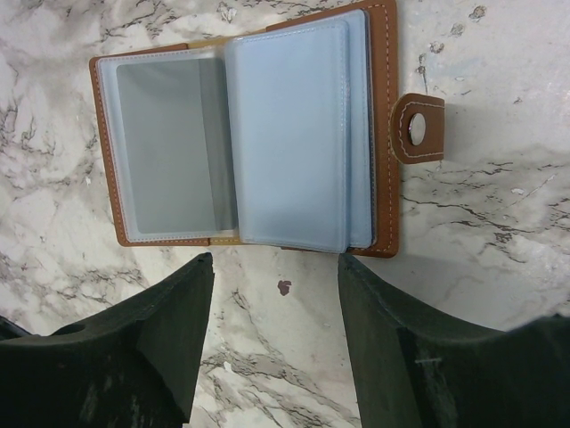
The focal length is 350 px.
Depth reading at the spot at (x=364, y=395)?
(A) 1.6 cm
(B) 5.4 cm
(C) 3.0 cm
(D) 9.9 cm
D
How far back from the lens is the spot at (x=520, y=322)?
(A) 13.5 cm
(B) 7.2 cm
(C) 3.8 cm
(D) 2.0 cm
A
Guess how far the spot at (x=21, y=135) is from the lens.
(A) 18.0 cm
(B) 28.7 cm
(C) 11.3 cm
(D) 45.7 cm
B
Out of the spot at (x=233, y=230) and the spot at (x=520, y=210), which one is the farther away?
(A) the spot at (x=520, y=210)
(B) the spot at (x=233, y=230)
B
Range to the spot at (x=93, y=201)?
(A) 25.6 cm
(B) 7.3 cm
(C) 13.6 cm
A
